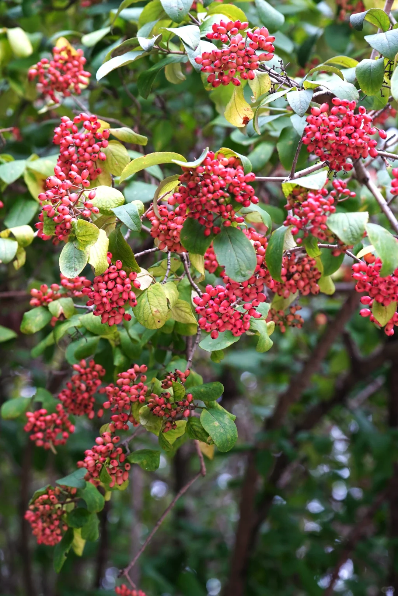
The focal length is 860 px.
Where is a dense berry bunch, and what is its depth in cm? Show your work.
Pixel: (213, 192)
Opposite edges: (175, 213), (250, 172)
Apparent size = sqrt((250 - 175)^2 + (213 - 172)^2) = 85 px
Physical size: about 8.1 cm
Depth = focal length * physical size / apparent size = 860 * 8.1 / 85 = 82.0 cm
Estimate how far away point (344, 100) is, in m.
0.84
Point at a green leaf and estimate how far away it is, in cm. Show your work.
Pixel: (149, 162)
Opposite edges: (120, 174), (179, 153)
Apparent size = sqrt((179 - 120)^2 + (174 - 153)^2) = 63 px
Physical size: about 5.9 cm
Depth = focal length * physical size / apparent size = 860 * 5.9 / 63 = 80.5 cm
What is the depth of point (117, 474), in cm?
90.8
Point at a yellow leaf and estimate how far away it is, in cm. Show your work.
Pixel: (238, 109)
Opposite edges: (237, 87), (239, 127)
Apparent size = sqrt((239 - 237)^2 + (127 - 87)^2) = 40 px
Physical size: about 4.4 cm
Depth = focal length * physical size / apparent size = 860 * 4.4 / 40 = 94.6 cm
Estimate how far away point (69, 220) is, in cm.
81.8
